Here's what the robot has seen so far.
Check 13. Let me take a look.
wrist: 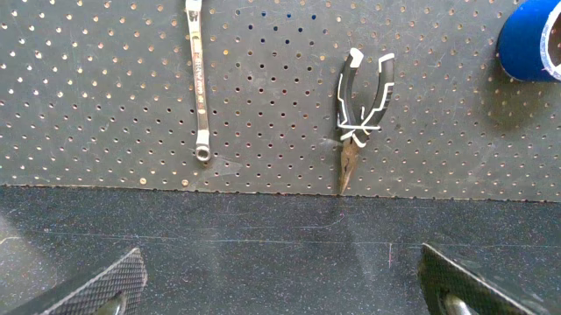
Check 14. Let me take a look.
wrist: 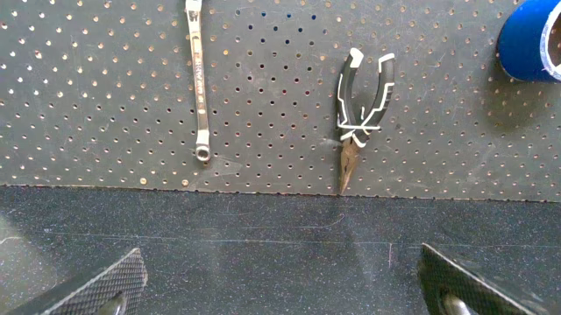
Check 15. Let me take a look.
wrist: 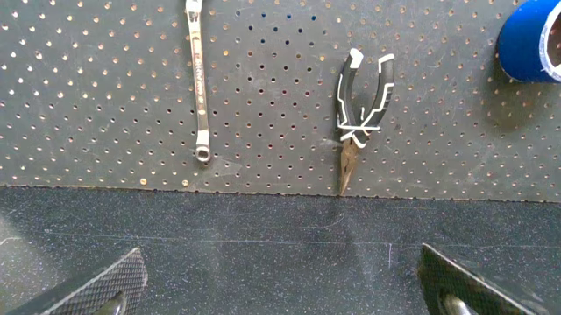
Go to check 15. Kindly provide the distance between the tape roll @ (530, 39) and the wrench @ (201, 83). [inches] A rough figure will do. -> Approximately 13 inches.
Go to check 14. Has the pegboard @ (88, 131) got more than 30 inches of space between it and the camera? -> no
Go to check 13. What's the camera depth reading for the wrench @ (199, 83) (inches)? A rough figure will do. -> The depth is 12 inches.
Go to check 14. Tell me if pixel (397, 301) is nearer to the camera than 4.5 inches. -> no
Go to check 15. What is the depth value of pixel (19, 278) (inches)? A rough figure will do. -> Close to 10 inches.
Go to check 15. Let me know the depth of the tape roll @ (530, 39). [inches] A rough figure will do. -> Roughly 11 inches from the viewpoint.
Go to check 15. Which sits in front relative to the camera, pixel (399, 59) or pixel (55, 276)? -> Pixel (55, 276) is the nearer one.
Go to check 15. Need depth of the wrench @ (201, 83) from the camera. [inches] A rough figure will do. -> 12 inches or so.
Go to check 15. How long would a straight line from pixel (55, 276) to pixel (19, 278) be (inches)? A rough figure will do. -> That's roughly 1 inch.
